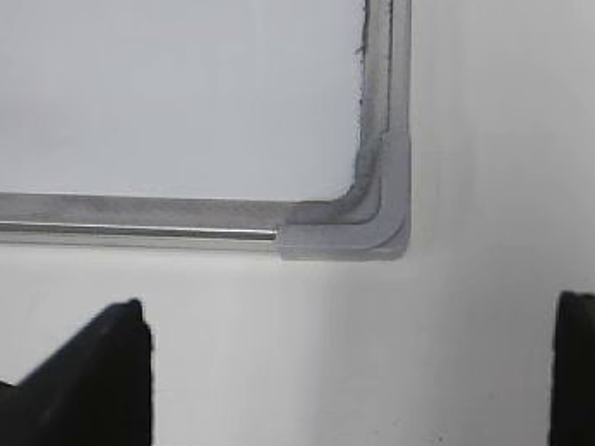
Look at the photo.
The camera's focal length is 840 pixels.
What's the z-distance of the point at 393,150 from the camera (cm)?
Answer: 31.2 cm.
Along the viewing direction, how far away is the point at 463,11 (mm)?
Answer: 340 mm.
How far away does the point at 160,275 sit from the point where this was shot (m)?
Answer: 0.322 m.
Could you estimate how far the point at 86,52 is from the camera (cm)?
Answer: 35.0 cm.
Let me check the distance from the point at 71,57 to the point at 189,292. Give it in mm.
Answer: 112 mm.
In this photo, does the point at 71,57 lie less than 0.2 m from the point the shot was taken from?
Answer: Nope.
